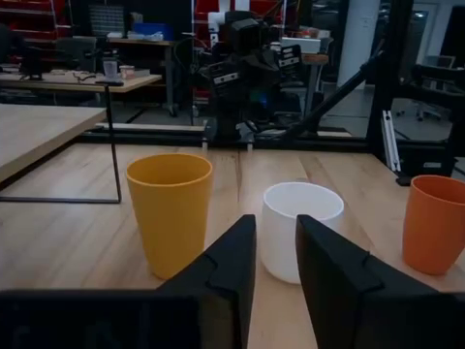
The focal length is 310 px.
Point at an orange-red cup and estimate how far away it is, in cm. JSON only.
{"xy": [448, 204], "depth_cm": 32.5}
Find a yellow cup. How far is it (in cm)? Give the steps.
Location: (168, 195)
Endpoints: (138, 222), (207, 207)
Size in pixels = √((207 − 138)² + (222 − 207)²) = 71 px
True size ≈ 6.9 cm
Depth = focal length × true size / size in pixels = 310 × 6.9 / 71 = 30.1 cm
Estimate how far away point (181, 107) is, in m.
4.382
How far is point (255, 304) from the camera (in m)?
0.322
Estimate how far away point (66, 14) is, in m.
3.638
